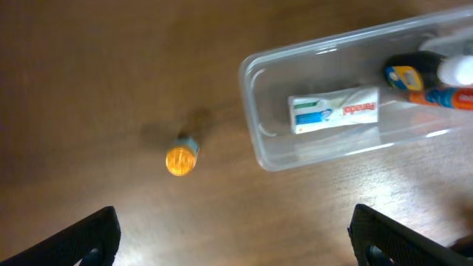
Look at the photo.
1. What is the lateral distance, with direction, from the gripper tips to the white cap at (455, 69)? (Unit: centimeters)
right 22.7
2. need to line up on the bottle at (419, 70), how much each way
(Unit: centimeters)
right 22.1, then up 1.4
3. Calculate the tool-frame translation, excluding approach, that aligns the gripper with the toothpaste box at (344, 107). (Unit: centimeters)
right 14.5, then down 3.9
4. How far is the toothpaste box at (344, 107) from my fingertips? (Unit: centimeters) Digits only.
28.1
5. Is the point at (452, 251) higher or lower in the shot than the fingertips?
lower
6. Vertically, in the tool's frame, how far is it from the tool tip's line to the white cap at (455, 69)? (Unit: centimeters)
up 2.4
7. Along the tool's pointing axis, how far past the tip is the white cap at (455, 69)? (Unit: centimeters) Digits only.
18.2
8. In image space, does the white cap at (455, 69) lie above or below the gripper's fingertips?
above
